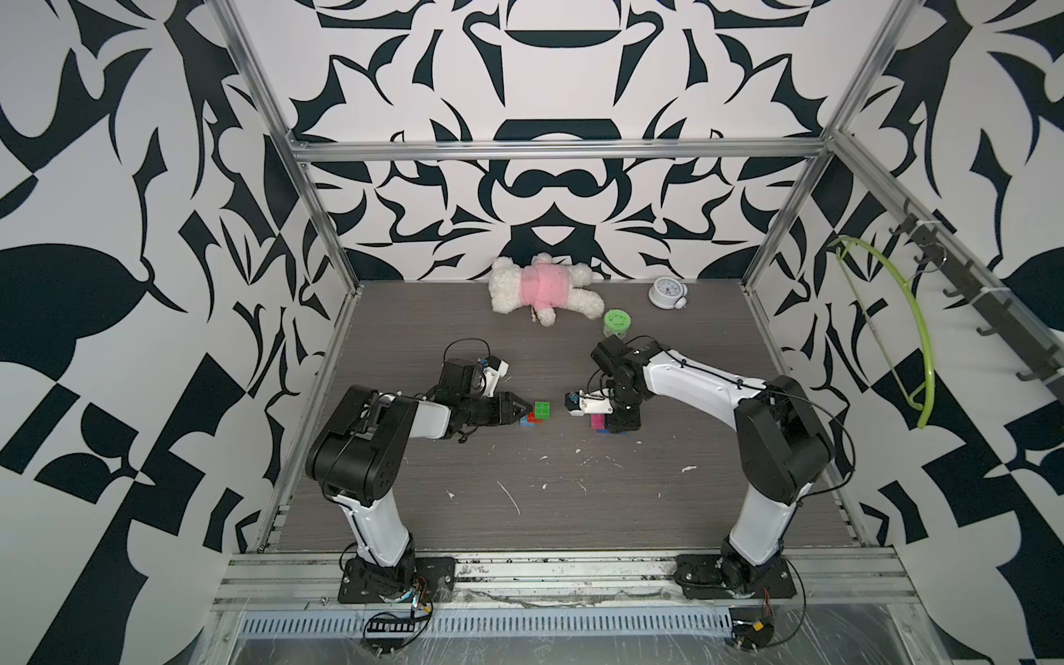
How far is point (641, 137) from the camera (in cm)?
95.0
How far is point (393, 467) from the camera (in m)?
0.522
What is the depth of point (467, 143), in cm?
95.2
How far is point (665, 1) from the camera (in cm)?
75.5
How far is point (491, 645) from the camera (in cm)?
69.6
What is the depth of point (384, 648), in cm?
69.4
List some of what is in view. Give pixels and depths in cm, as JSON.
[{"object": "black hook rack", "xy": [975, 295], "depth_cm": 60.9}, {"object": "aluminium cage frame", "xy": [860, 604], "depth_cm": 73.5}, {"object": "white plush toy pink shirt", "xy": [543, 287], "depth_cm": 109.8}, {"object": "white small alarm clock", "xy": [668, 292], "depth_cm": 116.0}]
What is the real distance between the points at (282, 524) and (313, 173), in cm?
77.2
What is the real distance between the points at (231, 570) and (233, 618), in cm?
8.4
